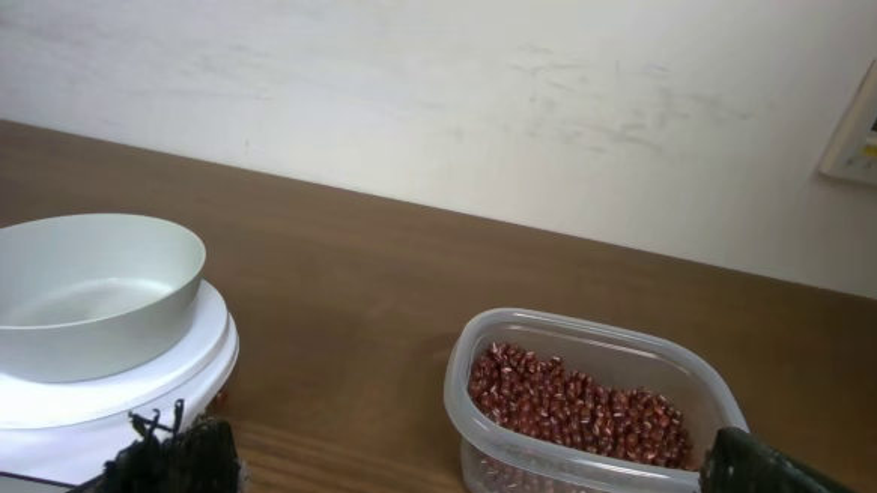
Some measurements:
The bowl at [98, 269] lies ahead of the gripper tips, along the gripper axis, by 211 millimeters.
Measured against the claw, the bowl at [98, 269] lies left.
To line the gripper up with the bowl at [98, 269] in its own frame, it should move 247 millimeters left and 59 millimeters down.
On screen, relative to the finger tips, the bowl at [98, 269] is higher.
